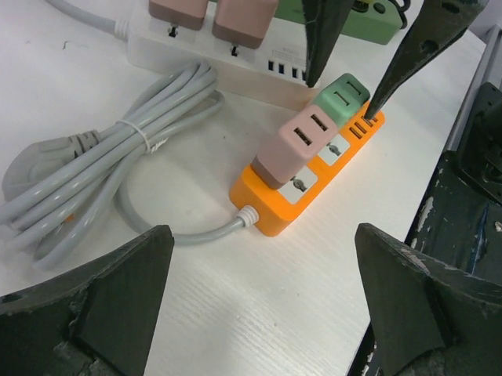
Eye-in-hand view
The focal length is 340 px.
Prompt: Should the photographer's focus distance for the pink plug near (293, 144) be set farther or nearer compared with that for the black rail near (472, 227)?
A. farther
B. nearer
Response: B

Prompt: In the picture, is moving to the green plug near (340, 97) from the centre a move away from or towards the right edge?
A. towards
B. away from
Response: A

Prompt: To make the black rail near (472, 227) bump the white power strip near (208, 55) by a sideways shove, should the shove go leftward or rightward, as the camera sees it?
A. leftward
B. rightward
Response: A

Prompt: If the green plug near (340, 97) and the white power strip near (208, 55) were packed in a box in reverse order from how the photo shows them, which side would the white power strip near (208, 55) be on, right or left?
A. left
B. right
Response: B

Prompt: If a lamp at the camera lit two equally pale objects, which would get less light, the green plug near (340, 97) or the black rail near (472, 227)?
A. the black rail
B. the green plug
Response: A

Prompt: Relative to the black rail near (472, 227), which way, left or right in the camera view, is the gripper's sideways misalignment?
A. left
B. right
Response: A

